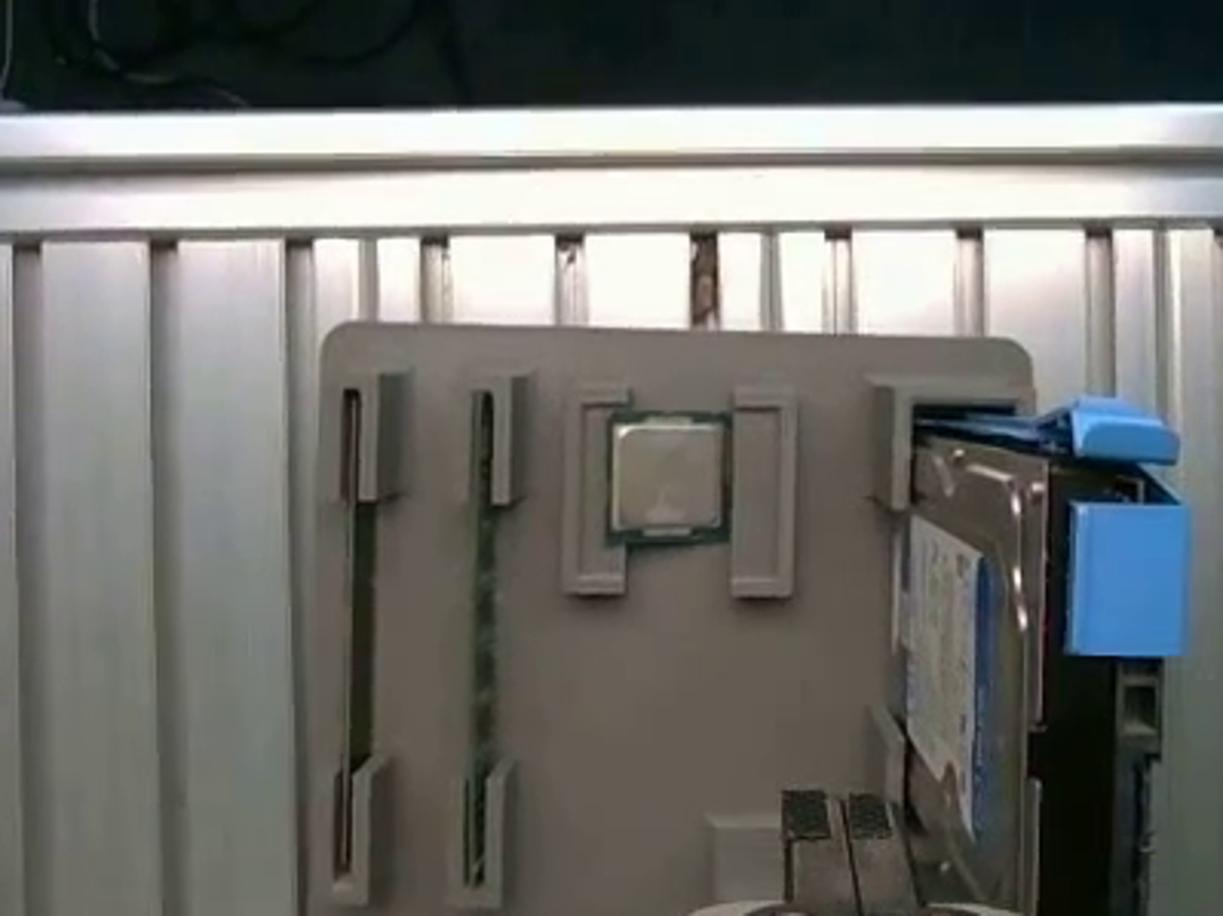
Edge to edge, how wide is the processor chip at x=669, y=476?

0.031 metres.

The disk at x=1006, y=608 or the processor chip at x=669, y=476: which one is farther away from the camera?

The processor chip.

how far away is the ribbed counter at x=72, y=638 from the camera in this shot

0.354 metres.

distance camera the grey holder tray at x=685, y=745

0.354 metres.

